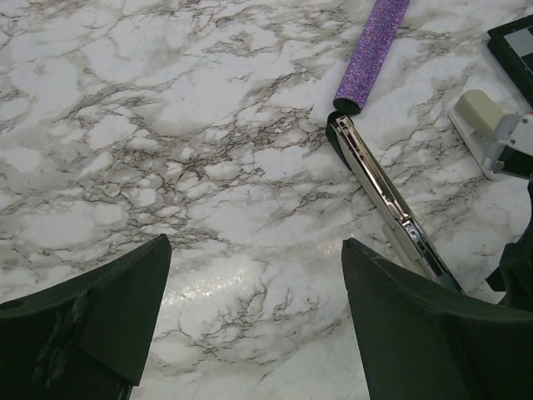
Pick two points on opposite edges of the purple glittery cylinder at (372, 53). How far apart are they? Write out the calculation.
Actual size ~ 3.7 cm
Opposite edges: (356, 47), (384, 59)
Size in pixels = sqrt((384 - 356)**2 + (59 - 47)**2) = 30 px
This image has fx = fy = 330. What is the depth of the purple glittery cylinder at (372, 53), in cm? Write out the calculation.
Depth = focal length * actual size / size in pixels = 330 * 3.7 / 30 = 40.7 cm
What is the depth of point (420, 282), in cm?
9.1
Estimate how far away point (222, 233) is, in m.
0.357
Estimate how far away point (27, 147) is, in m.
0.381
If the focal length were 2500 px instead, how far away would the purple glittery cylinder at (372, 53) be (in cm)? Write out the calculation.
Depth = focal length * actual size / size in pixels = 2500 * 3.7 / 30 = 308.3 cm
